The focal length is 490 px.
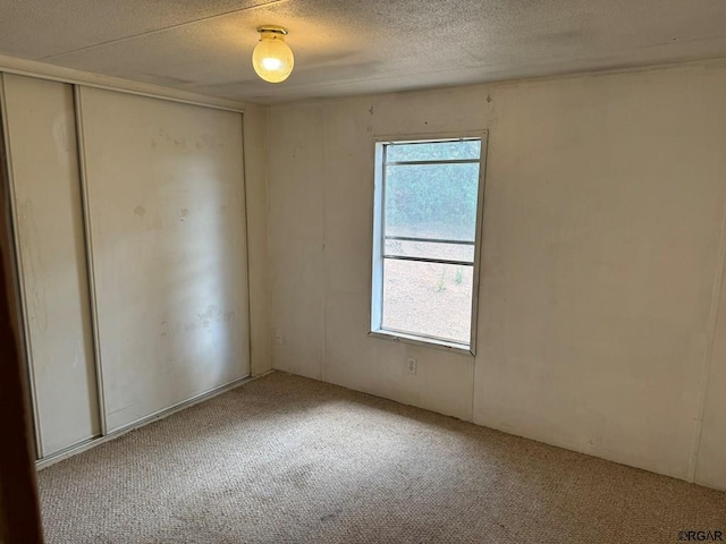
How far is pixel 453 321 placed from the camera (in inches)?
135

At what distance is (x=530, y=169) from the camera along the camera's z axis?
295cm

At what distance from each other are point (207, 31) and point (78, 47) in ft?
2.37

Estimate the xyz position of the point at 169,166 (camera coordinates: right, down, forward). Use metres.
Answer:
(-1.30, -0.71, 3.31)

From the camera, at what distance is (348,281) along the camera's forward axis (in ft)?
12.3

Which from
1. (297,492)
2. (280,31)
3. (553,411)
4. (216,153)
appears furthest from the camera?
(216,153)

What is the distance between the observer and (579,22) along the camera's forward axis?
1.89m

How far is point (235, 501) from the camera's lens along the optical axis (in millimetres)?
2471

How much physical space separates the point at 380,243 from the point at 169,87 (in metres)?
1.75

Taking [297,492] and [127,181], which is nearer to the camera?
[297,492]

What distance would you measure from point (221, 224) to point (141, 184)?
0.70 m

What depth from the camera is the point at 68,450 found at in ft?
9.52

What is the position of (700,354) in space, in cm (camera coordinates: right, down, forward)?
(177, 43, 259)

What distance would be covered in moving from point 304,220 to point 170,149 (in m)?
1.10

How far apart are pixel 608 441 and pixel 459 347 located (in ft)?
3.37

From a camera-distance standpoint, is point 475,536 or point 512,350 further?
point 512,350

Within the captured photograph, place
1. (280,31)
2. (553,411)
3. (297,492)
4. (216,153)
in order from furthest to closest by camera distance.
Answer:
1. (216,153)
2. (553,411)
3. (297,492)
4. (280,31)

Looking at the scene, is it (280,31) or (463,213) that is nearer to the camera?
(280,31)

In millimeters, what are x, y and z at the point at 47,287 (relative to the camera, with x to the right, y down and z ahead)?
(-1756, 85, 2744)

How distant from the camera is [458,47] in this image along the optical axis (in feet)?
7.35

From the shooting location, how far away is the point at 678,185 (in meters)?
2.55

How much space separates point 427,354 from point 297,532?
5.11ft

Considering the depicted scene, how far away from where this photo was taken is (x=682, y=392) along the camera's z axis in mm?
2658
